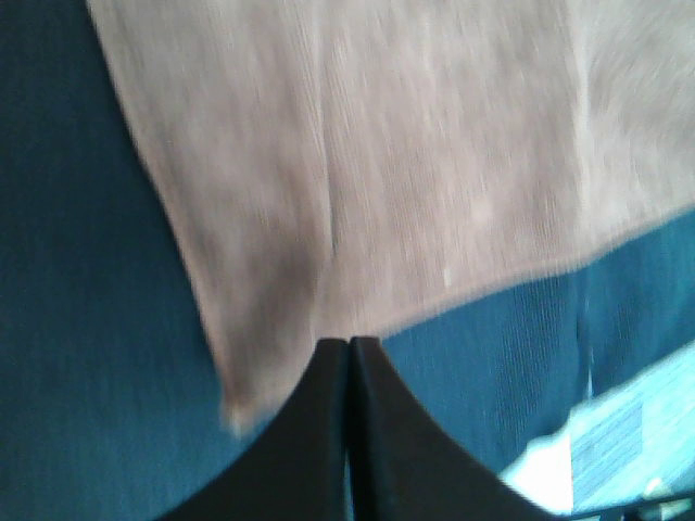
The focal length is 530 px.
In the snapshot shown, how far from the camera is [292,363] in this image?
15.2cm

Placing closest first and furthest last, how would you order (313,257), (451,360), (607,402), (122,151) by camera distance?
1. (122,151)
2. (313,257)
3. (451,360)
4. (607,402)

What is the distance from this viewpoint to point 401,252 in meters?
0.163

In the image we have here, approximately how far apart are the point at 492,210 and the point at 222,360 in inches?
3.89

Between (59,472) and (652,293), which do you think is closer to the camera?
(59,472)

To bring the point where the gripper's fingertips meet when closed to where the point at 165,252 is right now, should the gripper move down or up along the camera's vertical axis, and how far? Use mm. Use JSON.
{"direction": "up", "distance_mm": 28}

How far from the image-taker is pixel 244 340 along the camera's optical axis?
0.467 feet

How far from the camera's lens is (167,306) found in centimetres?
13.0

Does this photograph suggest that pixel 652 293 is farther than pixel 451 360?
Yes

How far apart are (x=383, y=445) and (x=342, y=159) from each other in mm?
86

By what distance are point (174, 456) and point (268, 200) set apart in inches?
2.77

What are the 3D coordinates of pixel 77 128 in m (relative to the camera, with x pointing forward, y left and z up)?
(0.112, 0.056, 0.022)

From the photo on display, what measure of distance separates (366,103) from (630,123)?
0.394 ft

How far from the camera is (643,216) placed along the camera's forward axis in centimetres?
22.5

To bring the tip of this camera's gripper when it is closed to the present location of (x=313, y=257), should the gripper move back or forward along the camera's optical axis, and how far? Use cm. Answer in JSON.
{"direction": "forward", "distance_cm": 2.7}

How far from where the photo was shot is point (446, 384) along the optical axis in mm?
185

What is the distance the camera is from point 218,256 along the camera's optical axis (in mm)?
134

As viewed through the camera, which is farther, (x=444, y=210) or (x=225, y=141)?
(x=444, y=210)

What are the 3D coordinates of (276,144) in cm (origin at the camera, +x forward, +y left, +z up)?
(13.5, 1.7, 2.3)

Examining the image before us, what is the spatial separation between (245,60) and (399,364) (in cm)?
10.3

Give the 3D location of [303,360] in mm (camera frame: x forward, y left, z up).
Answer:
(153, 12, -35)

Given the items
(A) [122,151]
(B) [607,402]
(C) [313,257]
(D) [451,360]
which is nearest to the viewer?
(A) [122,151]

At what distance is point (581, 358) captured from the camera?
0.731 ft

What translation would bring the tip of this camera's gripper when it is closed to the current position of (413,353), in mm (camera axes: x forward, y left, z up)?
(54, -22, -6)

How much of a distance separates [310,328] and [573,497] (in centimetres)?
17.0

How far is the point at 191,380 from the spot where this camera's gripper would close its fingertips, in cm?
4.3

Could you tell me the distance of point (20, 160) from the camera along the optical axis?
0.108 metres
